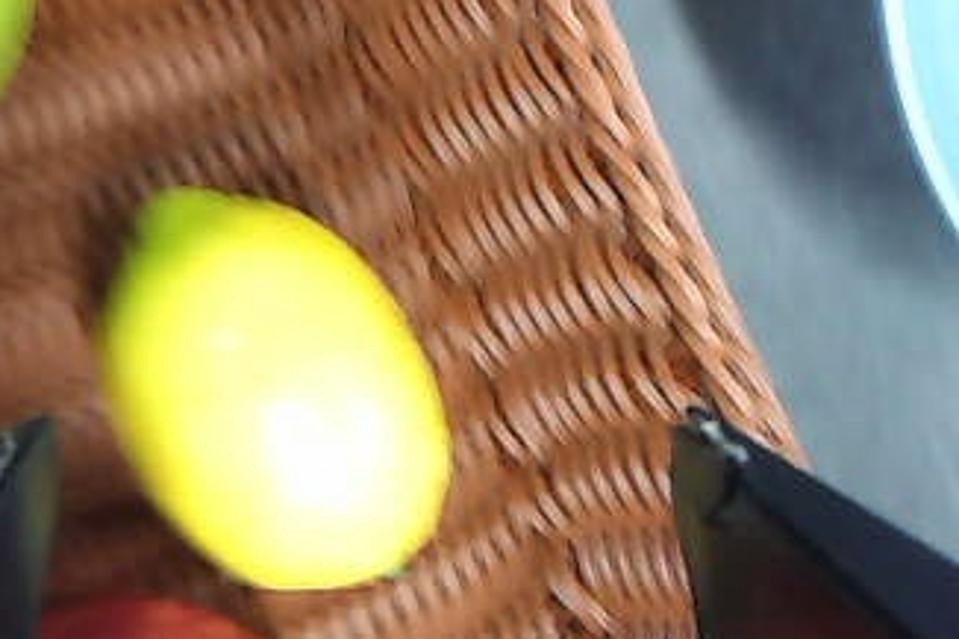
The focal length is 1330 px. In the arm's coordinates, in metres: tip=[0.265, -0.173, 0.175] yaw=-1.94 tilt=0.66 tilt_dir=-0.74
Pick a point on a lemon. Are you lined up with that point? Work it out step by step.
Lemon: at (275, 390)
Where the gripper would land if it went straight down: (203, 490)
Gap right in the image ≈ 0.012 m
Gap up in the image ≈ 0.017 m
Image right, in the arm's axes = (cos(yaw), sin(yaw)) = (cos(-1.94), sin(-1.94)) = (-0.361, -0.933)
Image up, in the arm's axes = (-sin(yaw), cos(yaw)) = (0.933, -0.361)
Move = gap right · image right + gap up · image up = 0.012 · (-0.361, -0.933) + 0.017 · (0.933, -0.361) = (0.012, -0.017) m
Target = tip + move = (0.265, -0.173) + (0.012, -0.017) = (0.277, -0.190) m
Length of the move = √(0.012² + (-0.017)²) = 0.021 m
Lined up (within 0.02 m)? 0.021 ≥ 0.02, so no
